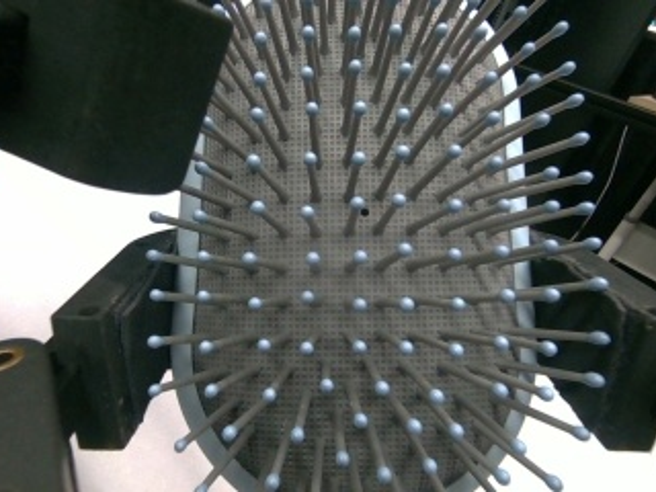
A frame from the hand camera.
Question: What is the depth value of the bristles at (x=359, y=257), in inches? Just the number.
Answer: 3.1

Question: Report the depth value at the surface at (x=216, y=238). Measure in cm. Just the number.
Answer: 8.2

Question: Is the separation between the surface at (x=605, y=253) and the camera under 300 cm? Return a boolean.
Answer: true

